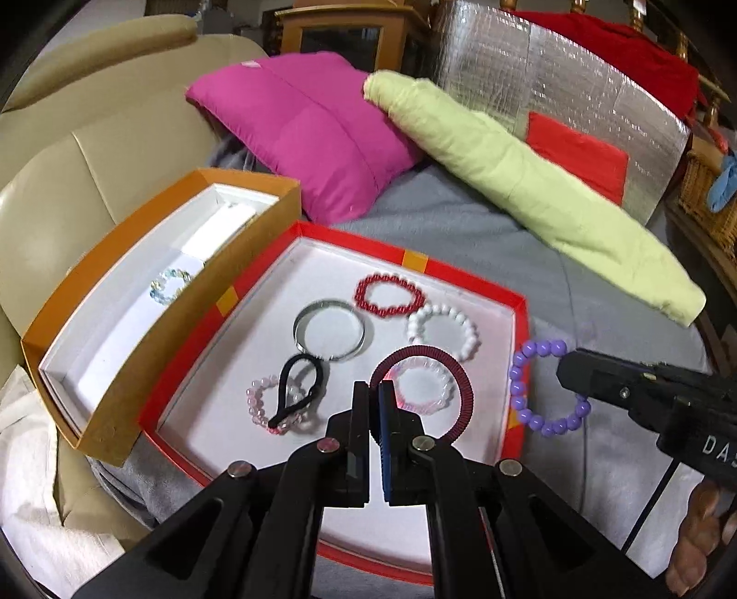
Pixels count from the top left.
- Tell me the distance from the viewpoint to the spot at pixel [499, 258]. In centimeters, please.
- 36.0 cm
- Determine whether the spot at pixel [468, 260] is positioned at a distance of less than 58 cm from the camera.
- yes
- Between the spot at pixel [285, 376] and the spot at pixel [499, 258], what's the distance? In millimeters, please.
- 316 mm
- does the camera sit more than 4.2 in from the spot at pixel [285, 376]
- yes
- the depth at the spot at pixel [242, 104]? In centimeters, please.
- 29.9 cm
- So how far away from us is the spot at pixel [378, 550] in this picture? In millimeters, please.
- 141 mm
